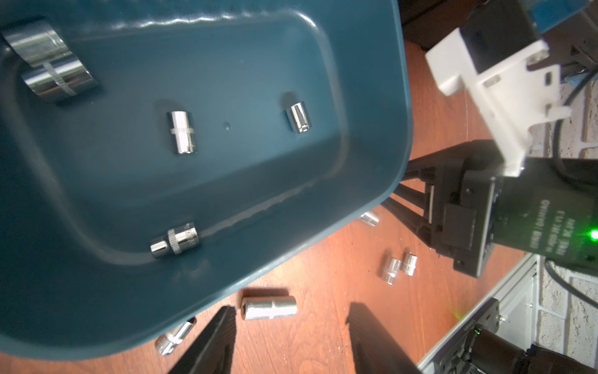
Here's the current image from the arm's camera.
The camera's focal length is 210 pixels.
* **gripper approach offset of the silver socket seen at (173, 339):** 25 mm
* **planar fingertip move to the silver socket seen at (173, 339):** Left: 87 mm, down: 67 mm
